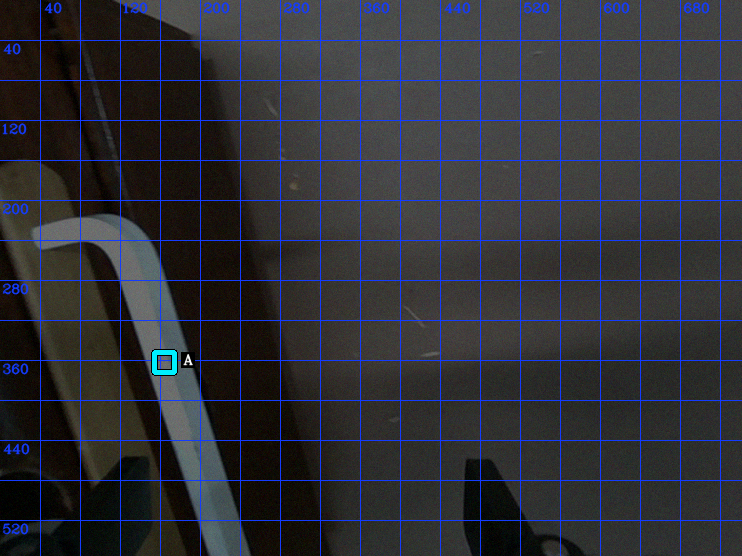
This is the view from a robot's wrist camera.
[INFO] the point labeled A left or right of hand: left
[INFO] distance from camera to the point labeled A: 16 centimetres
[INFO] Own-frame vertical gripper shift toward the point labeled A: up
